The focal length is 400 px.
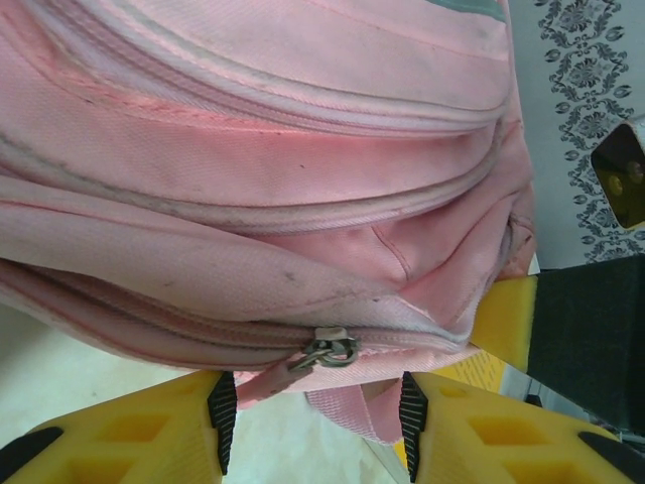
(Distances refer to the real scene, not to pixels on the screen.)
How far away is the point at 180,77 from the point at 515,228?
144mm

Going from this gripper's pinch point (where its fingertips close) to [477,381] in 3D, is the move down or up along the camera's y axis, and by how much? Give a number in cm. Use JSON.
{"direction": "down", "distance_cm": 6.6}

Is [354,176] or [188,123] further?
[354,176]

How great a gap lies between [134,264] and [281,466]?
13.0cm

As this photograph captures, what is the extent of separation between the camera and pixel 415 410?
8.4cm

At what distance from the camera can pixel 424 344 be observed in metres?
0.111

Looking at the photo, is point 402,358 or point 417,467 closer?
point 417,467

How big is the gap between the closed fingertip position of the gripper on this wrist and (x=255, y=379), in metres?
0.017

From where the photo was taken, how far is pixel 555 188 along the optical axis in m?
0.498

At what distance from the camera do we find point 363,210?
12.4 cm

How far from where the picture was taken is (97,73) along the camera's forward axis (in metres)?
0.073

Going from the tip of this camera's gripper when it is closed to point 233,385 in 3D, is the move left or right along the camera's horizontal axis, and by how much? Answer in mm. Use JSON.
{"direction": "left", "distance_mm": 20}

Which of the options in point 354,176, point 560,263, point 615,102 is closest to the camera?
point 354,176

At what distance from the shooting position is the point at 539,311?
5.53 inches

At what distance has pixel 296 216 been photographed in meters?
0.106

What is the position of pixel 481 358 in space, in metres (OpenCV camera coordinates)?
(0.125, 0.085, 0.298)

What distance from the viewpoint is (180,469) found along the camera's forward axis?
61mm

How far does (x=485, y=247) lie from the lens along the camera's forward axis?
150mm

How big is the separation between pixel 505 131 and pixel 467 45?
0.060 meters

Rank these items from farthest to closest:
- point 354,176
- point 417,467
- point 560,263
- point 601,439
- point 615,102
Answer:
point 560,263 → point 615,102 → point 354,176 → point 417,467 → point 601,439

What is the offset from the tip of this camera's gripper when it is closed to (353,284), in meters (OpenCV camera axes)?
(0.008, -0.025, 0.002)

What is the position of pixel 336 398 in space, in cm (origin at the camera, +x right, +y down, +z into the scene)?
(0.9, 6.7, 17.4)

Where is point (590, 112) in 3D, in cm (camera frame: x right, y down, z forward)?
(30.6, -14.8, 43.8)

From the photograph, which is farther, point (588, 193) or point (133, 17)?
point (588, 193)

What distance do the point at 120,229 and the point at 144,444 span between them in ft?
0.122

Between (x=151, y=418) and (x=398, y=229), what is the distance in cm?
10.2

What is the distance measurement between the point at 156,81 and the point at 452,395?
8.5 centimetres
